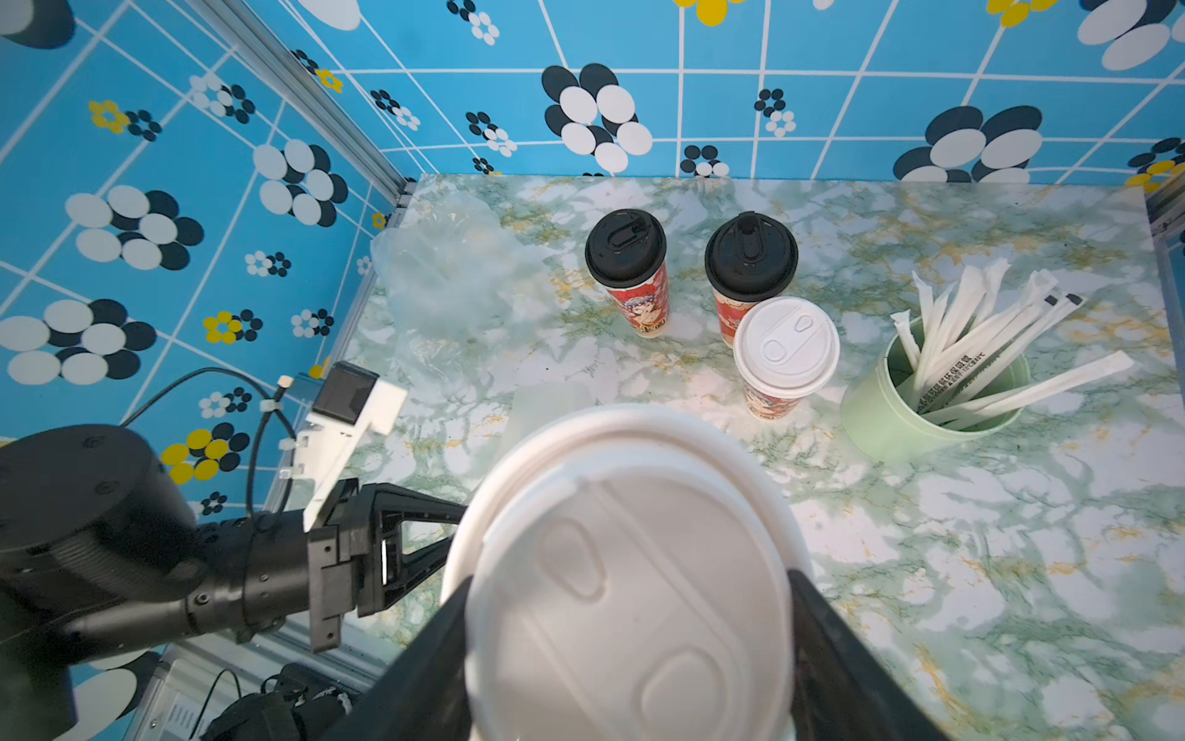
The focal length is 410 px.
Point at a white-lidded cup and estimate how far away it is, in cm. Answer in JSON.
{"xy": [787, 335], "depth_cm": 36.7}
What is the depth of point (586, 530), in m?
0.085
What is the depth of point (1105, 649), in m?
0.383
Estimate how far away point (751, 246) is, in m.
0.399
